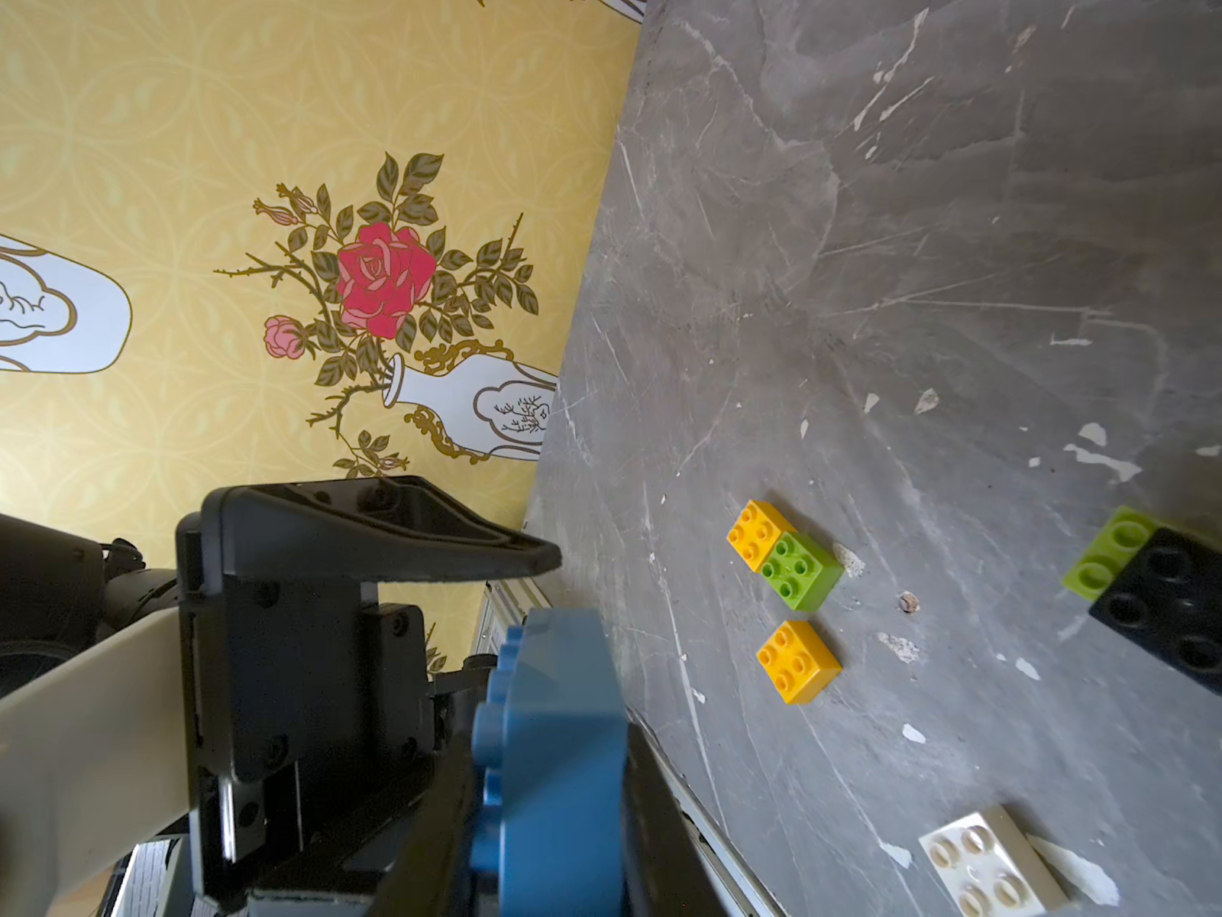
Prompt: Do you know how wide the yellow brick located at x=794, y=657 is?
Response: About 1.4 inches, judging by the image.

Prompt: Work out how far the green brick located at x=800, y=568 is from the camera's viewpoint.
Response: About 11.6 inches.

